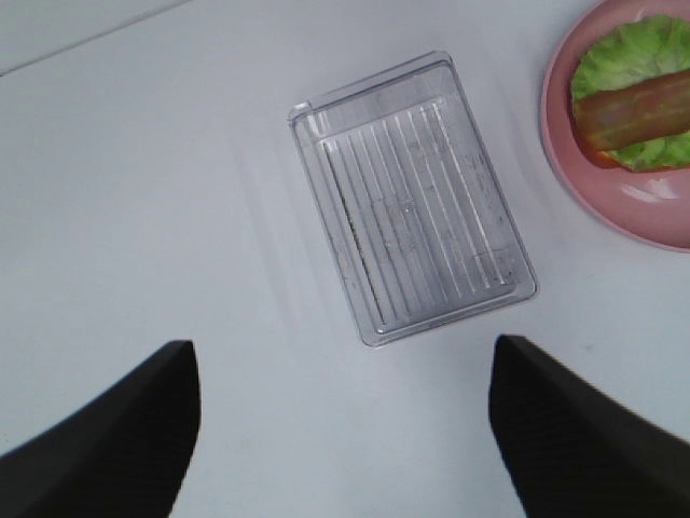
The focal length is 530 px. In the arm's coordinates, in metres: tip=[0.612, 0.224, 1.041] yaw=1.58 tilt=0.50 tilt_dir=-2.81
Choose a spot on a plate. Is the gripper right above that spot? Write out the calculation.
Plate: at (645, 205)
Spot straight below the gripper: (399, 317)
Offset right in the picture: about 0.185 m
Offset up in the picture: about 0.087 m
Picture right, in the arm's axes = (cos(yaw), sin(yaw)) = (cos(1.58), sin(1.58)) = (-0.009, 1.000)
Picture up, in the arm's axes = (-sin(yaw), cos(yaw)) = (-1.000, -0.009)
Move = offset right * picture right + offset up * picture up = 0.185 * (-0.009, 1.000) + 0.087 * (-1.000, -0.009) = (-0.089, 0.184) m
Goal = tip + move = (0.612, 0.224) + (-0.089, 0.184) = (0.523, 0.408) m
Distance to move = sqrt((-0.089)^2 + 0.184^2) = 0.204 m
Lined up (within 0.02 m)? 0.204 >= 0.02, so no
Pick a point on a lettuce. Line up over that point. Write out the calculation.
Lettuce: at (650, 48)
Spot straight below the gripper: (399, 317)
Offset right in the picture: about 0.186 m
Offset up in the picture: about 0.202 m
Picture right, in the arm's axes = (cos(yaw), sin(yaw)) = (cos(1.58), sin(1.58)) = (-0.009, 1.000)
Picture up, in the arm's axes = (-sin(yaw), cos(yaw)) = (-1.000, -0.009)
Move = offset right * picture right + offset up * picture up = 0.186 * (-0.009, 1.000) + 0.202 * (-1.000, -0.009) = (-0.204, 0.184) m
Goal = tip + move = (0.612, 0.224) + (-0.204, 0.184) = (0.408, 0.408) m
Distance to move = sqrt((-0.204)^2 + 0.184^2) = 0.275 m
Lined up before moving (within 0.02 m)? 0.275 >= 0.02, so no
